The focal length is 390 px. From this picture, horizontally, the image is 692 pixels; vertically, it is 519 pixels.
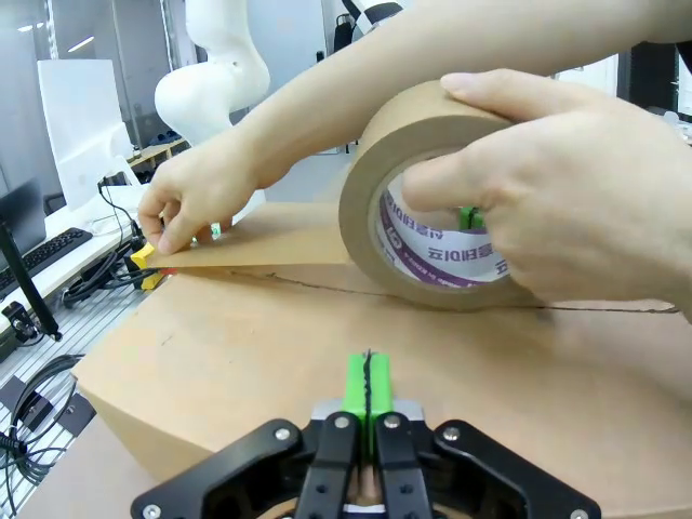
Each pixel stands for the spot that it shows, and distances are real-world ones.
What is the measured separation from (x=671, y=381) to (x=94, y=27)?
3.40 meters

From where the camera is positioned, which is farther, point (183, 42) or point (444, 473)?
point (183, 42)

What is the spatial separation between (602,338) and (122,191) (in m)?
1.27

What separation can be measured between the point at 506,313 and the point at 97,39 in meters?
3.29

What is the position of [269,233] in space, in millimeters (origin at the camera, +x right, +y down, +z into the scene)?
(-62, -30, 302)

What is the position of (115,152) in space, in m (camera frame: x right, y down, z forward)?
(-0.670, -0.339, 0.938)

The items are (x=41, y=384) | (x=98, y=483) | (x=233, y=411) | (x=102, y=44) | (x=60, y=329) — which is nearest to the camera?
(x=233, y=411)

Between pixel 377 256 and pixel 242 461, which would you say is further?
pixel 377 256

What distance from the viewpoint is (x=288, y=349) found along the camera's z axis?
191 mm

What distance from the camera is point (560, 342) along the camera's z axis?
0.17 meters

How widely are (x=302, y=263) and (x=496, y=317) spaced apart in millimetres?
124

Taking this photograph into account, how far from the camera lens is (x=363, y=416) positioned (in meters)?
0.11

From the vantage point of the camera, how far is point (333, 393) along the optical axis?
166 millimetres

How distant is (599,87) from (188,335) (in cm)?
404.6

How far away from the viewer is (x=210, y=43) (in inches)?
21.97

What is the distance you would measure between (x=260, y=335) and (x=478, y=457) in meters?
0.14

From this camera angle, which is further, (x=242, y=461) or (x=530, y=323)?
(x=530, y=323)

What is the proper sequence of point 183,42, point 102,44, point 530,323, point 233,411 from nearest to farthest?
point 233,411
point 530,323
point 102,44
point 183,42

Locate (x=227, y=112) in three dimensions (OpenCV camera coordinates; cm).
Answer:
(-20.9, -27.6, 61.6)

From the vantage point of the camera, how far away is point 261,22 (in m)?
3.15

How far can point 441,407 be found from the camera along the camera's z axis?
152 mm

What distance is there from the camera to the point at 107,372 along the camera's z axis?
0.587ft

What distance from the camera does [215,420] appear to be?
0.15 m
